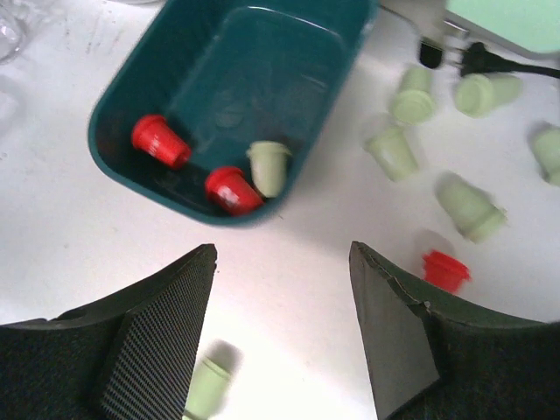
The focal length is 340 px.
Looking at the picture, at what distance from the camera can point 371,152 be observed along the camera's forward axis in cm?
28.7

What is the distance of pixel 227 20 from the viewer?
0.34 meters

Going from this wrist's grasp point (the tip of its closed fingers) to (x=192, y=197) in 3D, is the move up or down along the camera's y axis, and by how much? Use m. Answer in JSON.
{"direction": "up", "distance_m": 0.031}

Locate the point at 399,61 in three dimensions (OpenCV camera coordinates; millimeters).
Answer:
(112, -144, 328)

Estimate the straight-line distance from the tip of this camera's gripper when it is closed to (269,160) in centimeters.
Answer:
13.1

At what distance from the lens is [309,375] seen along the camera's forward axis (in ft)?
0.84

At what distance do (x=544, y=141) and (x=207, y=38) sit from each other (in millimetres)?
316

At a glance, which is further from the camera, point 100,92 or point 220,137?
point 100,92

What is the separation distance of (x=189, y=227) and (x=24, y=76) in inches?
9.52

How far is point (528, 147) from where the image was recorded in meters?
0.30

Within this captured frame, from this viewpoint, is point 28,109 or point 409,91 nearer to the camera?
point 409,91

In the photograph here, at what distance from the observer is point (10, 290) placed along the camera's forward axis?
0.29 metres

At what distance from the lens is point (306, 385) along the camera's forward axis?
10.05 inches

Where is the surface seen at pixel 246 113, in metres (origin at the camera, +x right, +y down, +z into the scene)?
(-0.034, -0.091, 0.318)

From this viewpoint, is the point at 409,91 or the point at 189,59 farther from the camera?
the point at 189,59

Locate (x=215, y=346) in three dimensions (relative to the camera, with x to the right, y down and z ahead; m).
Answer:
(-0.052, 0.105, 0.266)

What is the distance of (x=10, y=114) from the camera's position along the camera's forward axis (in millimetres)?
334

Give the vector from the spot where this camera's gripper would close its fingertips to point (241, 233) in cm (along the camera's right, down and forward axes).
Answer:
(-2.9, 0.0, 14.2)

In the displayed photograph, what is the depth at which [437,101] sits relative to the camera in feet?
1.03

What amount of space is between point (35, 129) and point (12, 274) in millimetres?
138

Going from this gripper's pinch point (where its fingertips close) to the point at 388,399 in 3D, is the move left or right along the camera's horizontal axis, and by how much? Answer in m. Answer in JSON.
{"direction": "right", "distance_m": 0.035}

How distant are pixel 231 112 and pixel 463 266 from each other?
0.764ft

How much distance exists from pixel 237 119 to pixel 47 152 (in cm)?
18.2

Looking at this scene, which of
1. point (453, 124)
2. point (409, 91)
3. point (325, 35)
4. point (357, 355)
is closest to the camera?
point (357, 355)

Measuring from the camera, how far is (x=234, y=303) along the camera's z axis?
0.27 metres

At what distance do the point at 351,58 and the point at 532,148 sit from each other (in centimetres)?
18.1

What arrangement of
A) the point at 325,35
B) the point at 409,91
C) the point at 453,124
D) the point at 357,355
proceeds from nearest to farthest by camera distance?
the point at 357,355 < the point at 409,91 < the point at 453,124 < the point at 325,35
